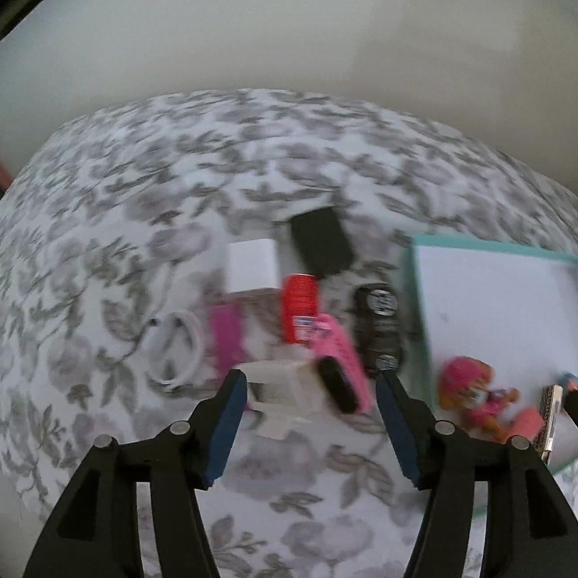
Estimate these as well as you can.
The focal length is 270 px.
[INFO] the magenta bar near (229, 343) z distance from camera: 18.9 centimeters
[INFO] required jaw opening for the black box near (320, 245): 4.2 centimeters
[INFO] the white box near (252, 267) width, estimated: 4.2 centimeters
[INFO] depth reading for the black box near (320, 245): 20.2 centimeters
[INFO] spatial distance the magenta bar near (229, 343) to the black box near (320, 245): 9.9 centimeters
